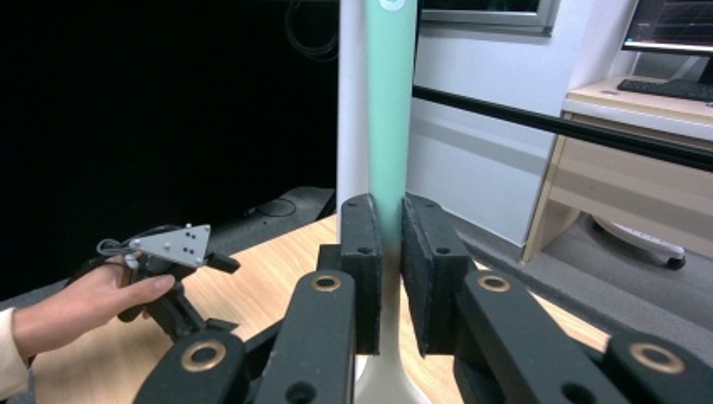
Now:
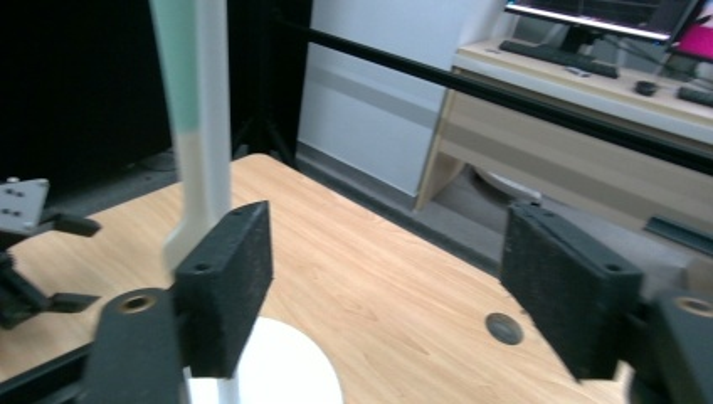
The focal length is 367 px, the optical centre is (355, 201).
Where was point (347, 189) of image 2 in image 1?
hidden
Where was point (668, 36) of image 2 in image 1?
out of view
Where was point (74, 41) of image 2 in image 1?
[220, 110]
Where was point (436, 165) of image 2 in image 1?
[546, 214]
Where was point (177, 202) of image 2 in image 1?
[297, 247]
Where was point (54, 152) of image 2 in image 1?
[197, 200]
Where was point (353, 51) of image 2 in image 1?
[456, 103]
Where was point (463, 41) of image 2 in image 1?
[573, 84]
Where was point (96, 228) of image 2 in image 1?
[237, 266]
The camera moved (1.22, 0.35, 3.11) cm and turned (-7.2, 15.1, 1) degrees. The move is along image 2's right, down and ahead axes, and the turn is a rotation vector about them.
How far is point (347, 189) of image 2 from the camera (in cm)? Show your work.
In image 1: hidden, so can't triangulate
Depth ~ 181.9 cm
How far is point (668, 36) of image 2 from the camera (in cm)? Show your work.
In image 1: out of view, so can't triangulate
Depth ~ 121.8 cm
